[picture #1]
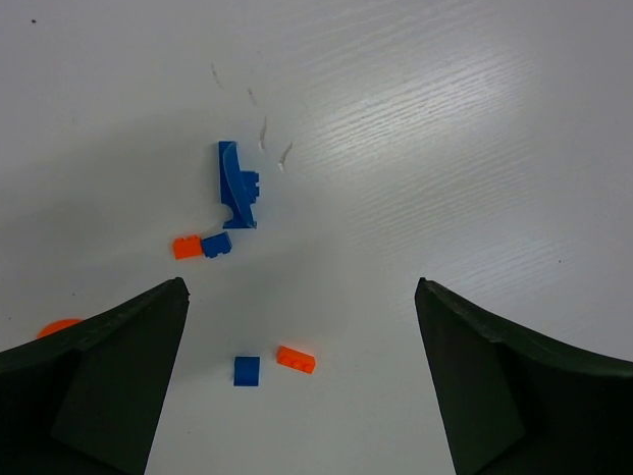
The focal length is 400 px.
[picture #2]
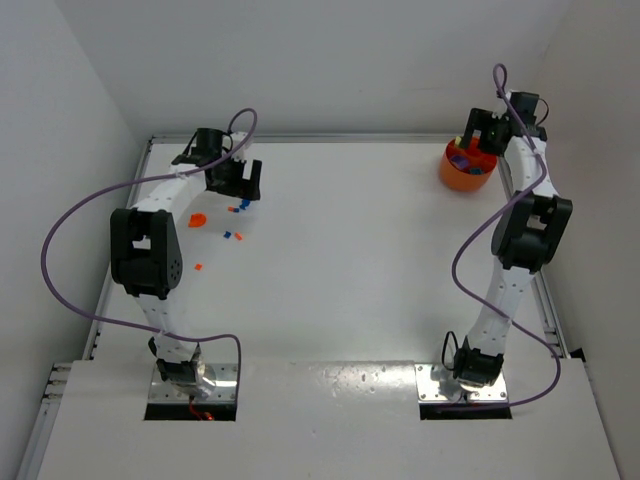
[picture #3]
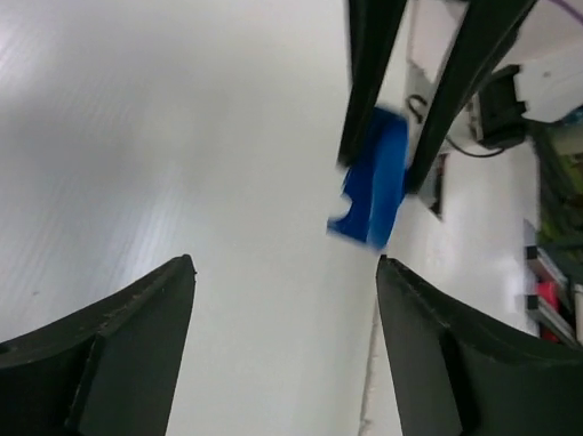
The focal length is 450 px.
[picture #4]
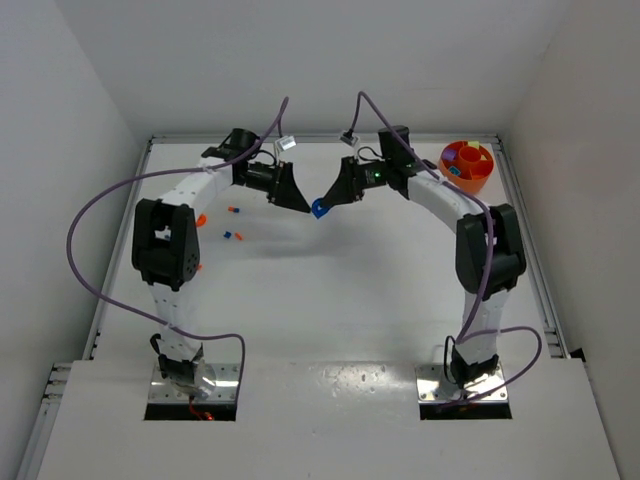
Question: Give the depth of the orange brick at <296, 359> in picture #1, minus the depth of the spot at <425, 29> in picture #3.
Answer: -44.4cm

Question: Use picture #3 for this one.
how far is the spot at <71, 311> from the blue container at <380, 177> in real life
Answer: 21.1cm

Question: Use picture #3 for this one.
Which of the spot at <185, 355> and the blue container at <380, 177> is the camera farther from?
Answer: the spot at <185, 355>

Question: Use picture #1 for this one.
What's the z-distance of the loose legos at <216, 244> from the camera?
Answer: 23.3cm

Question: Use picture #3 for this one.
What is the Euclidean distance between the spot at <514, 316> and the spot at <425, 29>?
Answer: 54.5cm

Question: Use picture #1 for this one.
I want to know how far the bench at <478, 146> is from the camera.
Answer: 24.3cm

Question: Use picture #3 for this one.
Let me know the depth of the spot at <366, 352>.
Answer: 46.7cm

